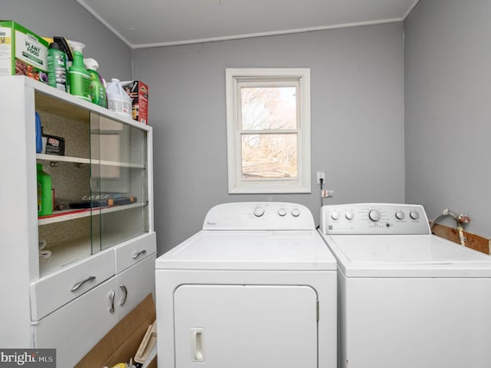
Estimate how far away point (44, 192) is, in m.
1.04
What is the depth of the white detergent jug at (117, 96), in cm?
140.9
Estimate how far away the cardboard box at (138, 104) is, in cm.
157.0
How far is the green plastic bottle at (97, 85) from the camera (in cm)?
127.0
